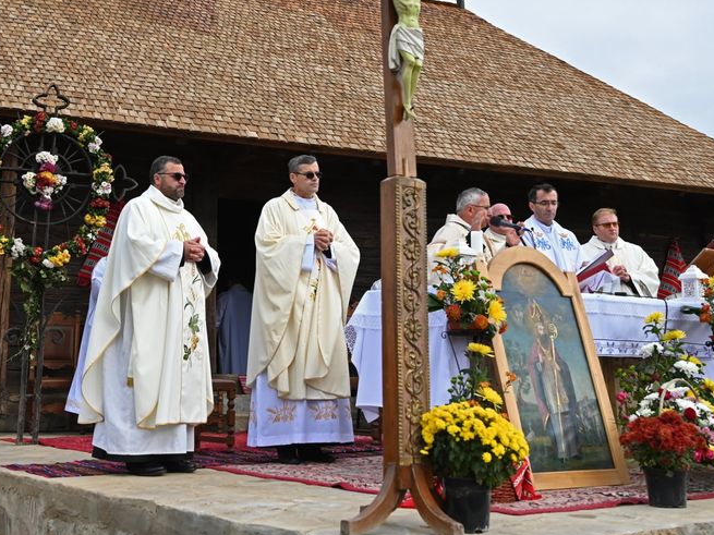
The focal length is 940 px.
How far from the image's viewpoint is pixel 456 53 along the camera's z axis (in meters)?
15.2

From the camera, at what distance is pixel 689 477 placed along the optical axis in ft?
17.0

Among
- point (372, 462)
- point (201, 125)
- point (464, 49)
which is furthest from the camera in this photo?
point (464, 49)

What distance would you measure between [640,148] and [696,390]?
908 cm

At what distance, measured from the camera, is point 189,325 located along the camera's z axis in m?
6.07

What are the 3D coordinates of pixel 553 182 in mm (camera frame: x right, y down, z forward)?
(2706, -1175, 13003)

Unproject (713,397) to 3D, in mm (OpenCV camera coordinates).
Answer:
(1989, 722, 5325)

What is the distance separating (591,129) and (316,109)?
4601 mm

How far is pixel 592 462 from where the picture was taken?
518 cm

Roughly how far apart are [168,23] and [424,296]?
32.5ft

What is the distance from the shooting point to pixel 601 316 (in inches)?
238

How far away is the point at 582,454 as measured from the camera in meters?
5.15

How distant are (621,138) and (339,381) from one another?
8727mm

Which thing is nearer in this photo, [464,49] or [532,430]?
[532,430]

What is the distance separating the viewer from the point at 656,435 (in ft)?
14.5

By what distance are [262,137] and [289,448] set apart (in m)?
4.72

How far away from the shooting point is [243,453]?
23.9 feet

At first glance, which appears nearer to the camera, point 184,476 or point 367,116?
point 184,476

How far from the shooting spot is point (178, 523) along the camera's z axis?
13.8 ft

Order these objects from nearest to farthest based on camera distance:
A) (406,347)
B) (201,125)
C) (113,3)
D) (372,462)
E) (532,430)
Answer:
(406,347) → (532,430) → (372,462) → (201,125) → (113,3)

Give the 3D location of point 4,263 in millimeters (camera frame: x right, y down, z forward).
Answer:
(-3809, -48, 10131)

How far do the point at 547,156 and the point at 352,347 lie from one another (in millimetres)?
6613

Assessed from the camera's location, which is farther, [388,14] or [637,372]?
[637,372]
